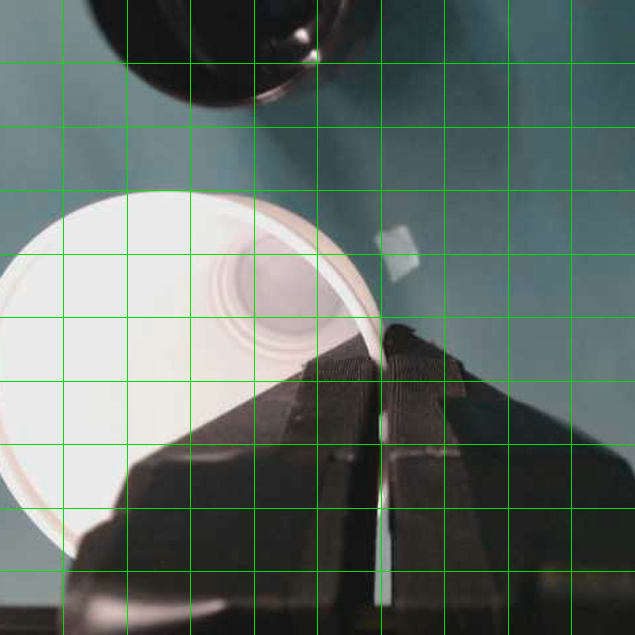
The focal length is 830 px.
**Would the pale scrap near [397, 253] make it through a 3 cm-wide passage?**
yes

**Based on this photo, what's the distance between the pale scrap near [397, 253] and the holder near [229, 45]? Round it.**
9 cm

